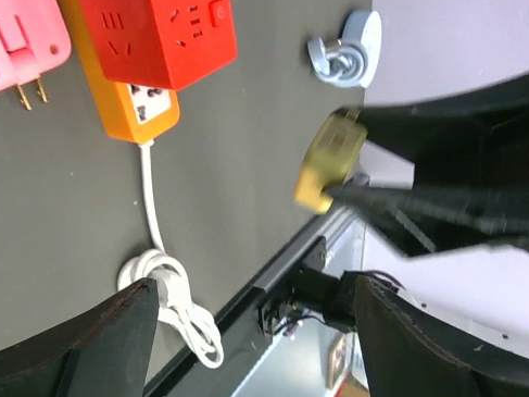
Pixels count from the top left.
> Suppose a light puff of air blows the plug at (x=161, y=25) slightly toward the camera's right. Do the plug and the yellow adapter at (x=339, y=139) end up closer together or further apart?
Closer together
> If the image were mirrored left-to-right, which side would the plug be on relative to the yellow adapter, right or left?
Right
